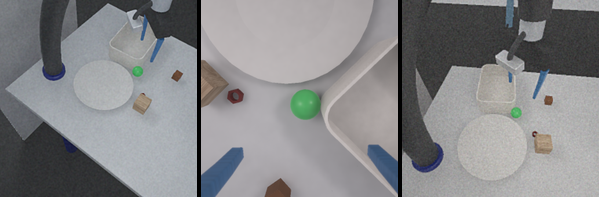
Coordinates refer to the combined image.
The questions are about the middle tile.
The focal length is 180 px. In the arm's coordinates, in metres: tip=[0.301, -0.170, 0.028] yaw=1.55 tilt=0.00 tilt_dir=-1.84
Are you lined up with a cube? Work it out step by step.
Cube: at (277, 194)
Spot straight below the gripper: (305, 115)
Gap right in the image ≈ -0.044 m
Gap up in the image ≈ -0.129 m
Image right, in the arm's axes = (cos(yaw), sin(yaw)) = (cos(1.55), sin(1.55)) = (0.021, 1.000)
Image up, in the arm's axes = (-sin(yaw), cos(yaw)) = (-1.000, 0.021)
Move = gap right × image right + gap up × image up = -0.044 × (0.021, 1.000) + (-0.129) × (-1.000, 0.021) = (0.128, -0.047) m
Target = tip + move = (0.301, -0.170) + (0.128, -0.047) = (0.429, -0.217) m
Distance to move = √(0.128² + (-0.047)²) = 0.136 m
Lined up (within 0.02 m)? 0.136 ≥ 0.02, so no
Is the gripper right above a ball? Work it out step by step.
Ball: at (305, 104)
Spot straight below the gripper: (305, 115)
Gap right in the image ≈ 0.000 m
Gap up in the image ≈ 0.015 m
Image right, in the arm's axes = (cos(yaw), sin(yaw)) = (cos(1.55), sin(1.55)) = (0.021, 1.000)
Image up, in the arm's axes = (-sin(yaw), cos(yaw)) = (-1.000, 0.021)
Move = gap right × image right + gap up × image up = 0.000 × (0.021, 1.000) + 0.015 × (-1.000, 0.021) = (-0.015, 0.000) m
Target = tip + move = (0.301, -0.170) + (-0.015, 0.000) = (0.286, -0.170) m
Distance to move = √((-0.015)² + 0.000²) = 0.015 m
Lined up (within 0.02 m)? 0.015 < 0.02, so yes
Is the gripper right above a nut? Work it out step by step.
Nut: at (232, 99)
Spot straight below the gripper: (305, 115)
Gap right in the image ≈ -0.107 m
Gap up in the image ≈ 0.017 m
Image right, in the arm's axes = (cos(yaw), sin(yaw)) = (cos(1.55), sin(1.55)) = (0.021, 1.000)
Image up, in the arm's axes = (-sin(yaw), cos(yaw)) = (-1.000, 0.021)
Move = gap right × image right + gap up × image up = -0.107 × (0.021, 1.000) + 0.017 × (-1.000, 0.021) = (-0.019, -0.107) m
Target = tip + move = (0.301, -0.170) + (-0.019, -0.107) = (0.282, -0.277) m
Distance to move = √((-0.019)² + (-0.107)²) = 0.109 m
Lined up (within 0.02 m)? 0.109 ≥ 0.02, so no
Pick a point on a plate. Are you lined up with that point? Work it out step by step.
Plate: at (284, 31)
Spot straight below the gripper: (305, 115)
Gap right in the image ≈ -0.027 m
Gap up in the image ≈ 0.109 m
Image right, in the arm's axes = (cos(yaw), sin(yaw)) = (cos(1.55), sin(1.55)) = (0.021, 1.000)
Image up, in the arm's axes = (-sin(yaw), cos(yaw)) = (-1.000, 0.021)
Move = gap right × image right + gap up × image up = -0.027 × (0.021, 1.000) + 0.109 × (-1.000, 0.021) = (-0.110, -0.025) m
Target = tip + move = (0.301, -0.170) + (-0.110, -0.025) = (0.191, -0.195) m
Distance to move = √((-0.110)² + (-0.025)²) = 0.113 m
Lined up (within 0.02 m)? 0.113 ≥ 0.02, so no
